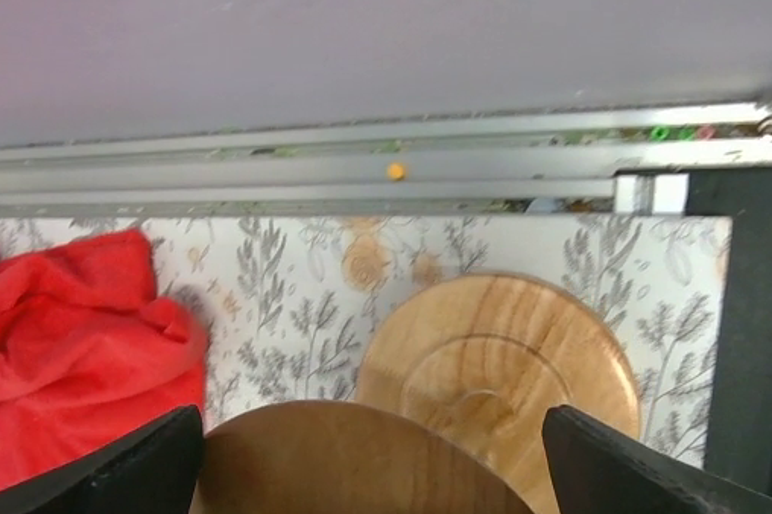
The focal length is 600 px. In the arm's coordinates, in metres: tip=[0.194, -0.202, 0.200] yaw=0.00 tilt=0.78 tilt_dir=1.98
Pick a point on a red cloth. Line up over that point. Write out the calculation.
Red cloth: pixel (26, 361)
Spot straight below the gripper: (374, 420)
Error right in the image ≈ -0.329 m
Error up in the image ≈ -0.036 m (measured parallel to the ground, though from here the point appears above the landing spot)
Image right, in the arm's axes = (cos(yaw), sin(yaw)) = (cos(0.00), sin(0.00)) = (1.000, 0.000)
Image up, in the arm's axes = (-sin(yaw), cos(yaw)) = (0.000, 1.000)
Move = error right · image right + error up · image up = -0.329 · (1.000, 0.000) + (-0.036) · (0.000, 1.000) = (-0.329, -0.036) m
Goal = tip + move = (0.194, -0.202) + (-0.329, -0.036) = (-0.135, -0.238) m
Length of the move = √((-0.329)² + (-0.036)²) = 0.331 m
Lined up to begin with (within 0.02 m)? 0.331 ≥ 0.02, so no
